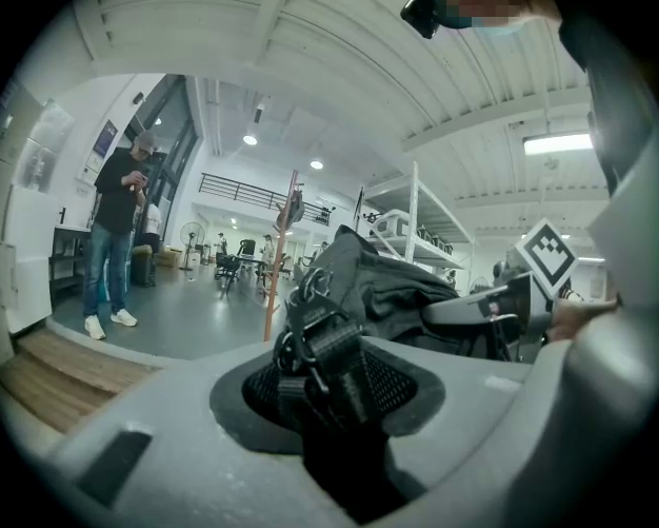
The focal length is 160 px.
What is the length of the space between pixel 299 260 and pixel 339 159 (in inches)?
174.13

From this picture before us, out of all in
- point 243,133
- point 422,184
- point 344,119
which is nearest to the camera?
point 422,184

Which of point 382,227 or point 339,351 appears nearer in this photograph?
point 339,351

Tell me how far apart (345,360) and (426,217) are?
177.8 cm

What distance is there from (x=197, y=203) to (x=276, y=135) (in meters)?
3.824

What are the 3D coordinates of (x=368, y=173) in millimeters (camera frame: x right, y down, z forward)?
(1673, -3803, 6006)

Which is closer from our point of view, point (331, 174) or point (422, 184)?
point (422, 184)

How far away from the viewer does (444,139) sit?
1392 mm

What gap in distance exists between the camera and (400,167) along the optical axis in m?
1.949

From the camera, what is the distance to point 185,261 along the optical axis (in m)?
3.848

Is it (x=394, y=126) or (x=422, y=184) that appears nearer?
(x=422, y=184)

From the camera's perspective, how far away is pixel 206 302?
2119 mm

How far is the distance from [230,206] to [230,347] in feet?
19.217

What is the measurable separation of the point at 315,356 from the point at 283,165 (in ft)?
24.994

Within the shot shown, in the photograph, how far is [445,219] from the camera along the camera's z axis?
4.621 feet

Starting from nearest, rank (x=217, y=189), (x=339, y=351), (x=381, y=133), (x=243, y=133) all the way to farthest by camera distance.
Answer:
(x=339, y=351), (x=381, y=133), (x=243, y=133), (x=217, y=189)

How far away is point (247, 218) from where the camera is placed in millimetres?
5832

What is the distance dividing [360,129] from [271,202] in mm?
5547

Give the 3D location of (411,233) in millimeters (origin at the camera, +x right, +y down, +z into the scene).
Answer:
(534, -198, 961)

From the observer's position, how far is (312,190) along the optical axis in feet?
23.093

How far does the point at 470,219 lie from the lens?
2.554 metres

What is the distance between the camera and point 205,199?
4.788 m

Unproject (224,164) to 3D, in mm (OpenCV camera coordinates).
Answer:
(-4108, -3886, 4895)
